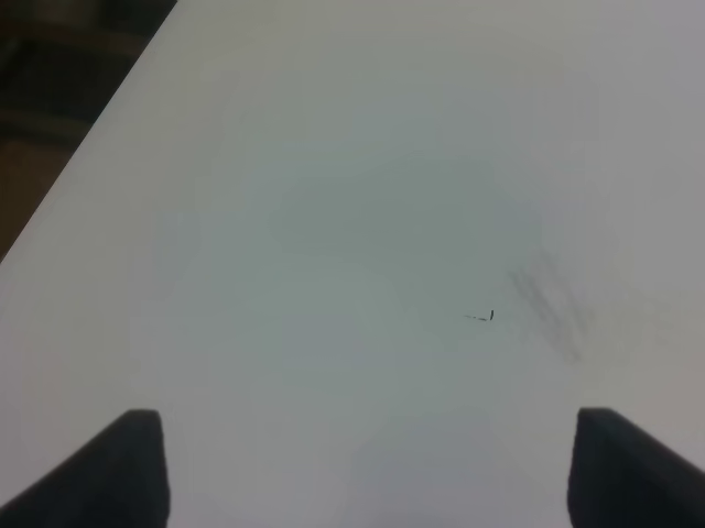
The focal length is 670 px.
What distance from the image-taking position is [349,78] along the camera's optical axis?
533mm

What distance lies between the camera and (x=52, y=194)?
18.67 inches

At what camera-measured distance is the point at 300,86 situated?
0.53 metres

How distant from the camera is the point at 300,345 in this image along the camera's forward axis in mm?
407

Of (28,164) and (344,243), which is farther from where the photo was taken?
(28,164)

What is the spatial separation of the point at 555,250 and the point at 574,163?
7.7cm

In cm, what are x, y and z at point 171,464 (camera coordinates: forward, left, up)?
(36.6, 9.8, -11.1)

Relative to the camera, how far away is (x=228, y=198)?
47.1 cm

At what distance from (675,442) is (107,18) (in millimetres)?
913

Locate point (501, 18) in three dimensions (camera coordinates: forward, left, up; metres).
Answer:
(0.562, -0.125, 0.202)

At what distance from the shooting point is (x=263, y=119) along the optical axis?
1.681ft

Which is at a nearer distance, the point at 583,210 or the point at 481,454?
the point at 481,454

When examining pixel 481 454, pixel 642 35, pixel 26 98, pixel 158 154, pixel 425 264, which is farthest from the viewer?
pixel 26 98

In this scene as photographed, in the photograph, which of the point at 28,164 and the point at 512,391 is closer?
the point at 512,391

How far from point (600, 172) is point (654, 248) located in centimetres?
6.8

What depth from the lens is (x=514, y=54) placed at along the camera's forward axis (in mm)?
540

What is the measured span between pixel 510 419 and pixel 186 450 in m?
0.18

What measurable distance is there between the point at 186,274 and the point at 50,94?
31.60 inches

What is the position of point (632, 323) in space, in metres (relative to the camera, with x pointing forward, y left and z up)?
(0.414, -0.172, -0.039)

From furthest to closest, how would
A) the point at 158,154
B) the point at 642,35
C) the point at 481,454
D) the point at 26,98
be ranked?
the point at 26,98
the point at 642,35
the point at 158,154
the point at 481,454

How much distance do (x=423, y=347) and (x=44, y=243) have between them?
0.26m

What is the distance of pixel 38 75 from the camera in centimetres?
108.4

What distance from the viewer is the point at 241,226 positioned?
45.8 cm
